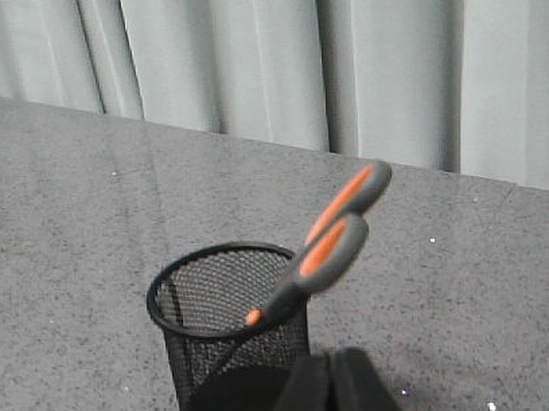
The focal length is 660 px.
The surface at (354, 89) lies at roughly 71.6cm from the camera.
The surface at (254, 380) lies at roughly 34.2cm from the camera.
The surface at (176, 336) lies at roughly 33.6cm from the camera.
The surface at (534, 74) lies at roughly 57.4cm from the camera.
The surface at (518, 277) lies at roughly 50.0cm from the camera.
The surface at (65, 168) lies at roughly 76.4cm from the camera.
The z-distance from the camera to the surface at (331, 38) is 70.9cm.
